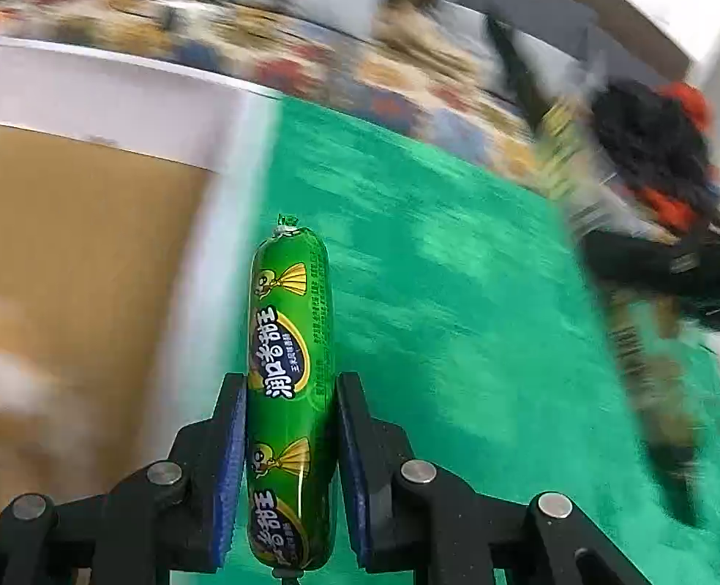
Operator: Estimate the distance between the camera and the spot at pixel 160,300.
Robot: 32.8 cm.
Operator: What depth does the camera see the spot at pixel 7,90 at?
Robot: 32.9 cm.
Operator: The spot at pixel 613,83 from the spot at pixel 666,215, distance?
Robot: 45.6 cm.
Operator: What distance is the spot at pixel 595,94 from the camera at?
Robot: 128.1 cm.
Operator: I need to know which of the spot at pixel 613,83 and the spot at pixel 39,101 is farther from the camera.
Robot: The spot at pixel 613,83.
